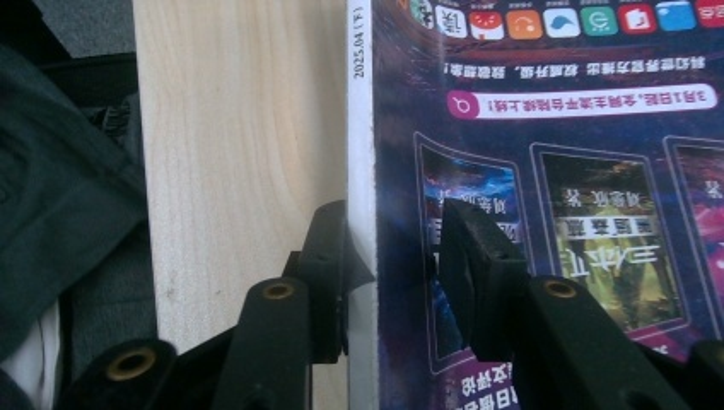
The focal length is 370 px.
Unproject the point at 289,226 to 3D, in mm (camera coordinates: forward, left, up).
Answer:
(133, 26, -8)

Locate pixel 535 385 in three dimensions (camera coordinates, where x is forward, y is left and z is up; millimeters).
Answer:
(61, -29, -30)

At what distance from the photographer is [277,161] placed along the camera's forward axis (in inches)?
5.48

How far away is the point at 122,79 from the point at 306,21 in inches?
10.31

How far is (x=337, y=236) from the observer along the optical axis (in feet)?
0.262

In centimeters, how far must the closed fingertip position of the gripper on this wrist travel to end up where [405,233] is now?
1.8

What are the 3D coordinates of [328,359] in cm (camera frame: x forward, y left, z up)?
(7.3, 0.6, -3.1)

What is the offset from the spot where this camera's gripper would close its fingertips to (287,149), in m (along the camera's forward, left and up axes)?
(0.028, 0.037, 0.027)

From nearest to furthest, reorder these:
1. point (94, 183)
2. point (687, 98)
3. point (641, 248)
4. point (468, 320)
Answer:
point (468, 320) < point (641, 248) < point (687, 98) < point (94, 183)

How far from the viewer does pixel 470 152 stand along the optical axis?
0.381ft

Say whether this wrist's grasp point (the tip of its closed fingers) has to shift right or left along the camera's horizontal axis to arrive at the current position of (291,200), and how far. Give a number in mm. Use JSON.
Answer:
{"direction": "left", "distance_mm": 34}

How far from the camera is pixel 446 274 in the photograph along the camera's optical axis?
0.299 ft

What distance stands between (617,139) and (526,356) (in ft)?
0.300

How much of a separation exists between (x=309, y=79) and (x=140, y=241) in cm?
14.1

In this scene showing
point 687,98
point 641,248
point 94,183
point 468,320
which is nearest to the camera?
point 468,320

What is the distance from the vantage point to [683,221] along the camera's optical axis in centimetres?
10.8

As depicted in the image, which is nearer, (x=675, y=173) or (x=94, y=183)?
(x=675, y=173)

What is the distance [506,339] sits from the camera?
0.074 m

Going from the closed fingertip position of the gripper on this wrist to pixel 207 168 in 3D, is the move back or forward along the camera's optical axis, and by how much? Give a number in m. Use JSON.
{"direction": "forward", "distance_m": 0.025}

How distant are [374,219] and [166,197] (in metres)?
0.088

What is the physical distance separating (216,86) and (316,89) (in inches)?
1.56

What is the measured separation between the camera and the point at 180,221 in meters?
0.132

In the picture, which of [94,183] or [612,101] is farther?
[94,183]

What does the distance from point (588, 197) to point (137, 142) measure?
263mm

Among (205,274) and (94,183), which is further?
(94,183)

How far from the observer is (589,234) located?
0.347 feet

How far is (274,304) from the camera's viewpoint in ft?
0.206
